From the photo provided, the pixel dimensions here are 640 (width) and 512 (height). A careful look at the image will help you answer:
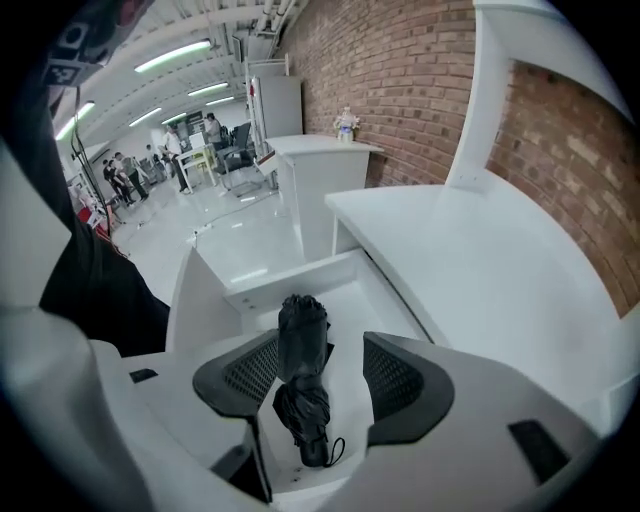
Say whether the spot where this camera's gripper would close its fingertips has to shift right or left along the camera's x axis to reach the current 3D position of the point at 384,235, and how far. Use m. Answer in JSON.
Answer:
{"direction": "right", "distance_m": 0.080}

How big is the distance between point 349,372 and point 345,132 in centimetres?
111.6

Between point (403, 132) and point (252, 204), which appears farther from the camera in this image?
point (252, 204)

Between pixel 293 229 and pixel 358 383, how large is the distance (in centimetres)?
128.8

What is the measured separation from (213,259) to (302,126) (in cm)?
192.1

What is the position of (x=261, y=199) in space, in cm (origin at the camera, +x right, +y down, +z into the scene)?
(-74.7, -75.2, 180.4)

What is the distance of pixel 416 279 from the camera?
122 millimetres

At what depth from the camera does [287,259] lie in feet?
3.676

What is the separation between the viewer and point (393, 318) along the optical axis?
9.28 inches

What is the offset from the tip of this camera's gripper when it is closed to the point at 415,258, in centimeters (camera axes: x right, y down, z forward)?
(10.5, -5.2, 3.3)

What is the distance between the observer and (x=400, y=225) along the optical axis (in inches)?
6.93

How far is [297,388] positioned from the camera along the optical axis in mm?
177

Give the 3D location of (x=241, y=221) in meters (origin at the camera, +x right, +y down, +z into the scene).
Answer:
(-0.825, -0.384, 1.471)

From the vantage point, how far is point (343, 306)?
305 mm

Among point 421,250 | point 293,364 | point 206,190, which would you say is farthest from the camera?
point 206,190

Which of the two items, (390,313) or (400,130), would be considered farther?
(400,130)

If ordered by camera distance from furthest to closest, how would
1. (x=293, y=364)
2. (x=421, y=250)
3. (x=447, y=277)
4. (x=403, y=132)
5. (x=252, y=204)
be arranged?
1. (x=252, y=204)
2. (x=403, y=132)
3. (x=293, y=364)
4. (x=421, y=250)
5. (x=447, y=277)

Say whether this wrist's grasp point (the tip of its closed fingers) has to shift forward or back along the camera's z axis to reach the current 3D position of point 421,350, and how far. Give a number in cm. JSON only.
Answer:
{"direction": "back", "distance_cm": 4.2}

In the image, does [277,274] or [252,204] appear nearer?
[277,274]

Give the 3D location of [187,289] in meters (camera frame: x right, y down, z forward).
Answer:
(-0.165, 0.040, 0.151)

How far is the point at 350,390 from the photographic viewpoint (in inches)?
7.97

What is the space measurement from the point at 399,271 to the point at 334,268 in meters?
0.180

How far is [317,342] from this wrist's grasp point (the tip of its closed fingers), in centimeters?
12.5

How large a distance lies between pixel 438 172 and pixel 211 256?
162.5 cm

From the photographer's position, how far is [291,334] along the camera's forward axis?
0.659 feet

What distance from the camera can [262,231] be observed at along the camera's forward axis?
1.346 m

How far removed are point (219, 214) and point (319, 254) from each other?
4.492 ft
